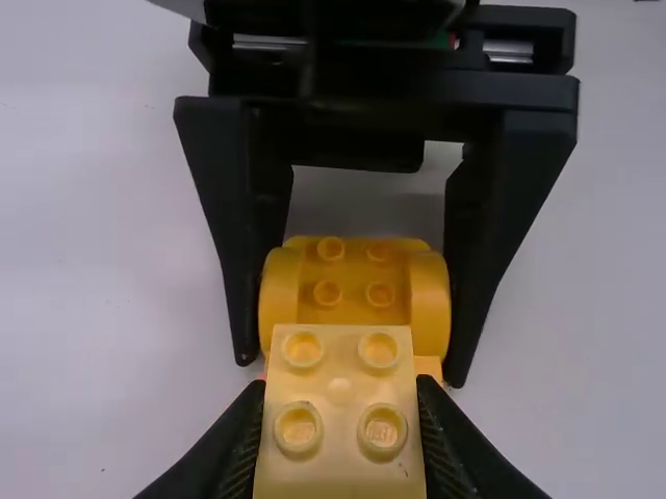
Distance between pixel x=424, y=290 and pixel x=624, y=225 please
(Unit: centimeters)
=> 11.5 cm.
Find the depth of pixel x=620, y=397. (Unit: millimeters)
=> 133 mm.
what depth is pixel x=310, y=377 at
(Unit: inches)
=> 3.5 in.
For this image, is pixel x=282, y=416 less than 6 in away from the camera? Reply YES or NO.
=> YES.
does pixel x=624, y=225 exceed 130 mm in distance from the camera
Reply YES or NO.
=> YES.
